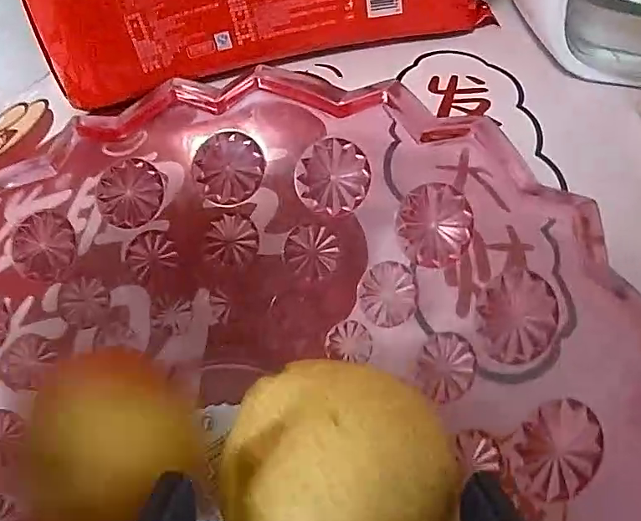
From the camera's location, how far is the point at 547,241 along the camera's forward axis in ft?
0.470

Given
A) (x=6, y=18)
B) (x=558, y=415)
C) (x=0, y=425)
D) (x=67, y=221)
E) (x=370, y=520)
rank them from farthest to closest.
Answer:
(x=6, y=18), (x=67, y=221), (x=0, y=425), (x=558, y=415), (x=370, y=520)

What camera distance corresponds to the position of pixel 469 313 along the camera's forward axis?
0.160m

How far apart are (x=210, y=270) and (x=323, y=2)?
0.180 meters

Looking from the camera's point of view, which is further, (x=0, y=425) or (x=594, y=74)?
(x=594, y=74)

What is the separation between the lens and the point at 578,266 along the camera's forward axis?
0.441ft

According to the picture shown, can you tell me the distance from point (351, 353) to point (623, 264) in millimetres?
131

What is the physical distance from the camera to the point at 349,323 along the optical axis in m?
0.191

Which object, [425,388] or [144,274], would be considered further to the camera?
[144,274]

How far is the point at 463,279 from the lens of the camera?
164mm

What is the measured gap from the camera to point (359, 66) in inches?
11.91

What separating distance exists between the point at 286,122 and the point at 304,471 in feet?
0.433

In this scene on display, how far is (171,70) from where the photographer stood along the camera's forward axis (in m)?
0.293

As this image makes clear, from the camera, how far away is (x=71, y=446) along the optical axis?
0.393 ft

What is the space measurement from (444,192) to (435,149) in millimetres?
15

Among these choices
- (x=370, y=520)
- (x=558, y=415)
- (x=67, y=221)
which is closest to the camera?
(x=370, y=520)

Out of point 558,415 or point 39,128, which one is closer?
point 558,415

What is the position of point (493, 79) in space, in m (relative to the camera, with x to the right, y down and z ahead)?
(0.102, -0.113, 0.284)

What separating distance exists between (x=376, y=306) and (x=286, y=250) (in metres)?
0.043

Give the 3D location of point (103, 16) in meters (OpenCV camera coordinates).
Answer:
(-0.124, -0.146, 0.255)

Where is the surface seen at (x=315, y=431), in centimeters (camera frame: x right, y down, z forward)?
(-0.1, 3.8, 10.9)

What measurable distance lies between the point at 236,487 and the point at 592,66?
11.77 inches

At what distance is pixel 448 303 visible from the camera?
16.7 cm
